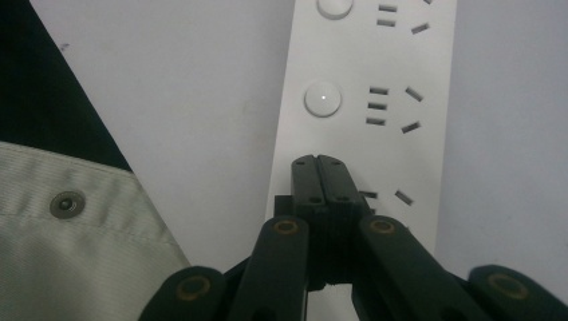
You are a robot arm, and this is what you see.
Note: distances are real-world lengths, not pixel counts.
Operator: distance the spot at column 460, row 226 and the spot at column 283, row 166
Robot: 9.7 cm.
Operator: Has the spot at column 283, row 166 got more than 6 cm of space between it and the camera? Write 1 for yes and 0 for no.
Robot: 1
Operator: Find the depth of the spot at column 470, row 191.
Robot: 14.4 cm.
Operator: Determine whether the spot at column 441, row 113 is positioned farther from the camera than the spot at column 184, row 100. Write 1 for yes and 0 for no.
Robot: 0
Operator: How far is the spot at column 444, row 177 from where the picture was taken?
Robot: 14.5 cm.
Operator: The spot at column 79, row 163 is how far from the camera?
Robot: 16.5 cm.
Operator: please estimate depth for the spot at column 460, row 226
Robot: 14.3 cm.
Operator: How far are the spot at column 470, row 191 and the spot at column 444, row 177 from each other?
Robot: 1.5 cm.
